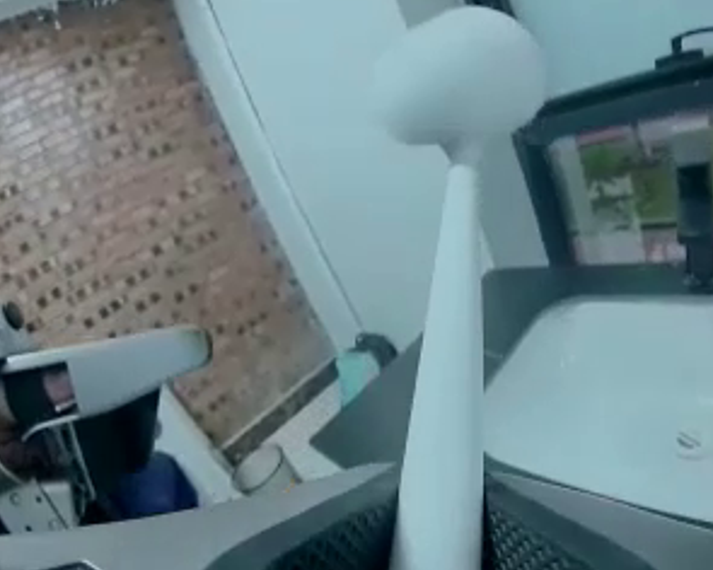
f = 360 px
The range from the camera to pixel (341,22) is 1.31 m.
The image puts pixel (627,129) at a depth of 1.09 m.
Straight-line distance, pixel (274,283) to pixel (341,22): 2.10 m.
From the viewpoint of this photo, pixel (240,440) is 2.95 m away.
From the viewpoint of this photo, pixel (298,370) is 3.22 m away.
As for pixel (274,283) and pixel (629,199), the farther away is pixel (274,283).
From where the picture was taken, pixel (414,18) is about 1.10 m away.
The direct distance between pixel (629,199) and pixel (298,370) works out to 2.82 m.
